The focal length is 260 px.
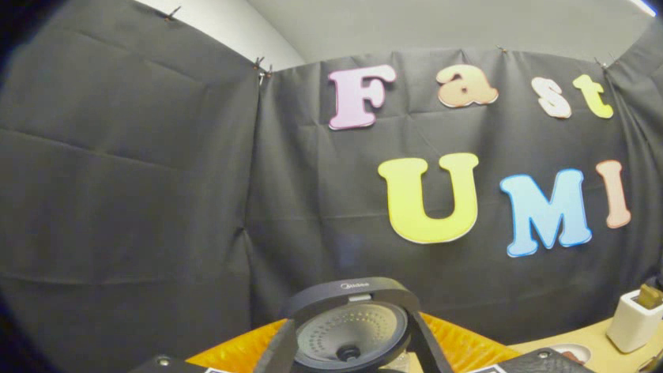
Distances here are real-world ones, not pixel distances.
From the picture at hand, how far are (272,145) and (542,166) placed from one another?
1.091m

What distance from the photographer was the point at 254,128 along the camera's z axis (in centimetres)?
116.4

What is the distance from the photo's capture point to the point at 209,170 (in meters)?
0.883

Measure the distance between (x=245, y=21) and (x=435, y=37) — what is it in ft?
6.797

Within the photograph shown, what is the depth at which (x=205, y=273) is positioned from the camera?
752mm

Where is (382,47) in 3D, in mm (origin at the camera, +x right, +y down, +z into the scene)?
(595, -1972, 2664)

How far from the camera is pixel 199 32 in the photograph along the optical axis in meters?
0.847

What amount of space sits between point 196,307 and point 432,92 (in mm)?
1269

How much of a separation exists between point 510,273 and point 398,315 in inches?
22.77

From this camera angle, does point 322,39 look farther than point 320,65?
Yes

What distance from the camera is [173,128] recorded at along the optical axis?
0.751 metres

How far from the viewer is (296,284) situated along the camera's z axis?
84.4 cm

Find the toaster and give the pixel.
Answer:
(634,322)

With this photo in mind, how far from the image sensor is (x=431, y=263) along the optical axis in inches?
28.77

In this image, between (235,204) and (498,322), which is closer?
(498,322)

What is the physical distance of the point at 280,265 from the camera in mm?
882

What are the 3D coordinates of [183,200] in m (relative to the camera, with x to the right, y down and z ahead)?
(-0.505, 0.050, 0.754)

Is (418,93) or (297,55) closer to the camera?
(418,93)
